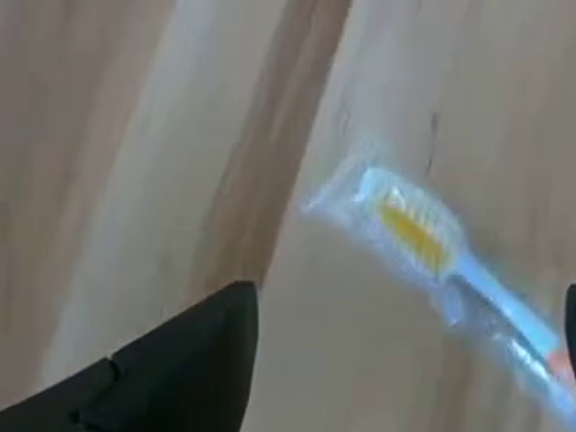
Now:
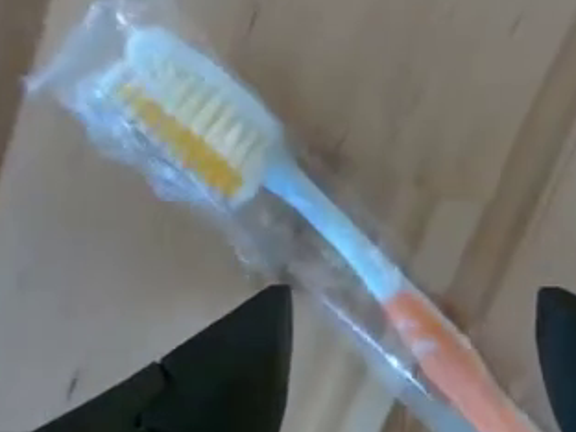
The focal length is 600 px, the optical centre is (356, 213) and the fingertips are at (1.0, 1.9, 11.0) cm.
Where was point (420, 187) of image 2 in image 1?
[557, 267]
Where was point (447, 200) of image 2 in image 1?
out of view
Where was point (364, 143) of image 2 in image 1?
[515, 235]
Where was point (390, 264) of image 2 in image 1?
[544, 324]
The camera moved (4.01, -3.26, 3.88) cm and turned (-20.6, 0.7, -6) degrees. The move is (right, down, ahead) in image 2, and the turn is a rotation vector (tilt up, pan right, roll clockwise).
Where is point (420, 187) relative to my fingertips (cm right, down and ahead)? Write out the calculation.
Same point in image 1: (557, 267)
Lens distortion: small
With the camera's turn undone = (557, 267) rotated by (20.6, -0.7, 6) degrees = (559, 69)
Disparity in x = 559 - 420 = 139 px
Pixels from centre = 559 - 356 = 203 px
Depth = (focal length * move right - pixels from centre * move ahead) / disparity = (600 * 4.01 - 203 * 3.88) / 139 = (2406 - 787.64) / 139 = 1618.36 / 139 = 11.6 cm
Right of the camera = (x - centre x) * depth / focal length = (420 - 356) * 11.6 / 600 = 1.2 cm
Down from the camera = (y - centre y) * depth / focal length = (187 - 213) * 11.6 / 600 = -0.5 cm
Offset = (right, down, depth) - fingertips = (1.2, -0.5, 11.6) - (1.0, 1.9, 11.0) = (0.2, -2.4, 0.6) cm
Between the fingers? no
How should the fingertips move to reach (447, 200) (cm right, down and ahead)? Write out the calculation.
Same point in image 1: out of view, so can't triangulate
Depth by eye ≈ 11.6 cm
Right of the camera = (x - centre x) * depth / focal length = (447 - 356) * 11.6 / 600 = 1.8 cm
Down from the camera = (y - centre y) * depth / focal length = (200 - 213) * 11.6 / 600 = -0.3 cm
Offset = (right, down, depth) - fingertips = (1.8, -0.3, 11.6) - (1.0, 1.9, 11.0) = (0.8, -2.2, 0.6) cm
Between the fingers? no
